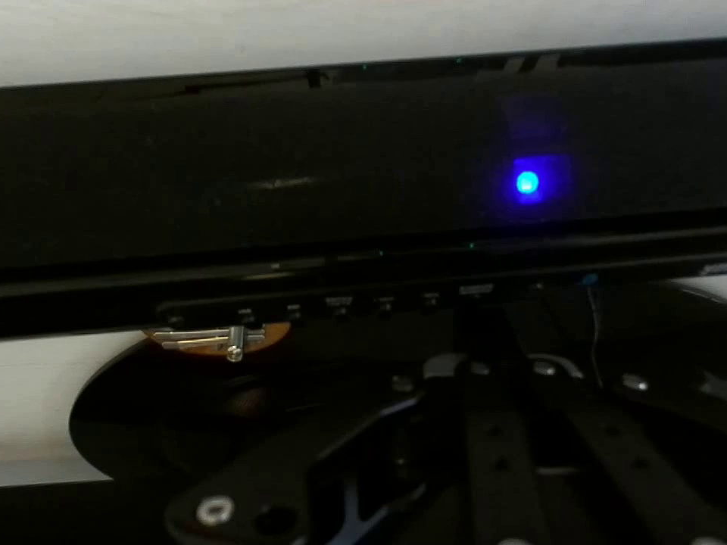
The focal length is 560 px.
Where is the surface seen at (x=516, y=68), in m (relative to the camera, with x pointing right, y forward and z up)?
(0.049, 0.177, 0.066)

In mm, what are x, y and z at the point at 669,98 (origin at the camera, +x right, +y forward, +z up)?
(90, 162, 52)

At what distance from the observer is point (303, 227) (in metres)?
0.152

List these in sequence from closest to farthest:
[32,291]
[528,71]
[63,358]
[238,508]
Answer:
[238,508], [32,291], [528,71], [63,358]

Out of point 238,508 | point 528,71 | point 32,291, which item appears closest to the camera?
point 238,508

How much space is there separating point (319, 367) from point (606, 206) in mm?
184

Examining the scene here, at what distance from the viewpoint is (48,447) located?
0.327 metres

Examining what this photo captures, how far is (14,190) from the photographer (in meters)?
0.154

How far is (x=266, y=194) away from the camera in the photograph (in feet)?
0.507

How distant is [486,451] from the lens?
0.299 feet

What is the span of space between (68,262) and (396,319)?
0.164 m

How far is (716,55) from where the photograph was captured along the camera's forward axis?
170 millimetres

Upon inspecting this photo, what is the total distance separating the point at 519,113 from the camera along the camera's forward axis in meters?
0.161

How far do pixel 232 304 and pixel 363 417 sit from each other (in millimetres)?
60

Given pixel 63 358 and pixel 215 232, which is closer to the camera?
pixel 215 232

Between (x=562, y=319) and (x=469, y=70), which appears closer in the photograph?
(x=469, y=70)

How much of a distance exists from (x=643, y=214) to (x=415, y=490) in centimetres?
9.8

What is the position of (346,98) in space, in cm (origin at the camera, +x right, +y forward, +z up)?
(-0.5, 16.2, 5.1)

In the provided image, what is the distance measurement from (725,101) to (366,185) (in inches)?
4.33

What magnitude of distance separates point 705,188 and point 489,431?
10.8cm

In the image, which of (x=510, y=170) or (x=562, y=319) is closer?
(x=510, y=170)

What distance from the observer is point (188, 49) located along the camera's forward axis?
0.191 metres

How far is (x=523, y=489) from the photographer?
81mm
